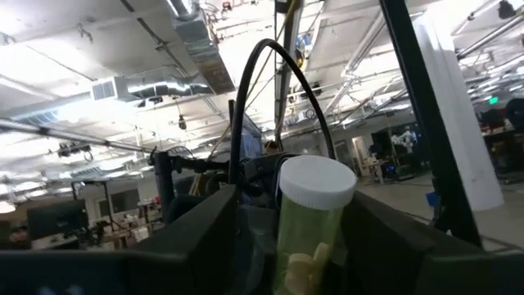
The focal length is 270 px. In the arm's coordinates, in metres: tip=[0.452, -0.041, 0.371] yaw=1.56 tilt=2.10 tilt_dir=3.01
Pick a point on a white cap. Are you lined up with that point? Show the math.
White cap: pixel (317, 179)
Going straight down, the gripper lands at: (304, 267)
Gap right in the picture ≈ 0.009 m
Gap up in the picture ≈ -0.021 m (measured parallel to the ground, though from here the point appears above the landing spot)
Picture right, in the arm's axes = (cos(yaw), sin(yaw)) = (cos(1.56), sin(1.56)) = (0.011, 1.000)
Picture up, in the arm's axes = (-sin(yaw), cos(yaw)) = (-1.000, 0.011)
Move = gap right × picture right + gap up × picture up = 0.009 × (0.011, 1.000) + (-0.021) × (-1.000, 0.011) = (0.021, 0.009) m
Target = tip + move = (0.452, -0.041) + (0.021, 0.009) = (0.473, -0.032) m
Length of the move = √(0.021² + 0.009²) = 0.023 m
Lined up (within 0.02 m)? 0.023 ≥ 0.02, so no
